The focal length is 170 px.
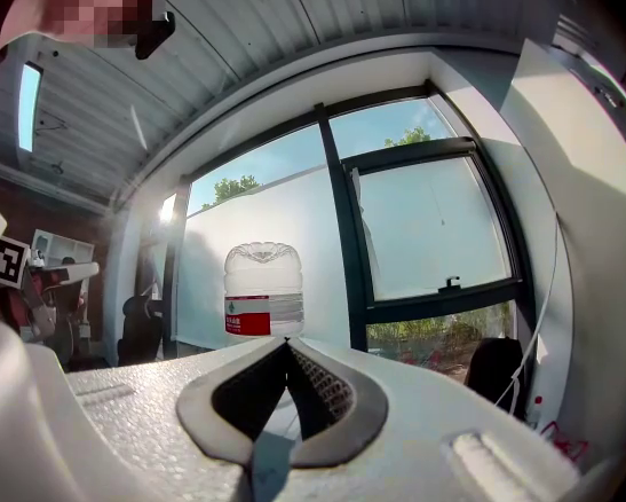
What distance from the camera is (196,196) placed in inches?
61.93

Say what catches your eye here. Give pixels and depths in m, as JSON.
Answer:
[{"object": "bottle", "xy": [262, 289], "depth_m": 0.414}]

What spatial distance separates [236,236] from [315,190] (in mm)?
680

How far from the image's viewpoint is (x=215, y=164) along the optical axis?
150.8 cm

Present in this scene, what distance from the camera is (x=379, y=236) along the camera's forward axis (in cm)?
89.4

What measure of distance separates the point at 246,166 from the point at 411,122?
136.7cm

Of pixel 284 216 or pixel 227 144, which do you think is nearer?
pixel 284 216

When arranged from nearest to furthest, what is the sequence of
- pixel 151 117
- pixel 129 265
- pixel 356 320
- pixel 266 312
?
pixel 266 312 < pixel 356 320 < pixel 151 117 < pixel 129 265

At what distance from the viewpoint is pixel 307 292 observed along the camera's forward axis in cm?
97.3

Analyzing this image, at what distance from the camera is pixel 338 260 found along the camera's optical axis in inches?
37.71

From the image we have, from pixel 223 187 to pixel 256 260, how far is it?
1359 millimetres

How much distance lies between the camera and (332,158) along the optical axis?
101.4cm

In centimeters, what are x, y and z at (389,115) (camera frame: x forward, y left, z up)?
(107.7, -60.0, 100.8)

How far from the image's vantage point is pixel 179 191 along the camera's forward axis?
159.4 cm

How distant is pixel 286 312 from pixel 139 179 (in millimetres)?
2706

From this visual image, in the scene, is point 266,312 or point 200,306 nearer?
point 266,312

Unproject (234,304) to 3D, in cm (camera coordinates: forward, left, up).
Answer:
(41.2, 20.5, -14.1)

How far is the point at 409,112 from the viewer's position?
1.04m
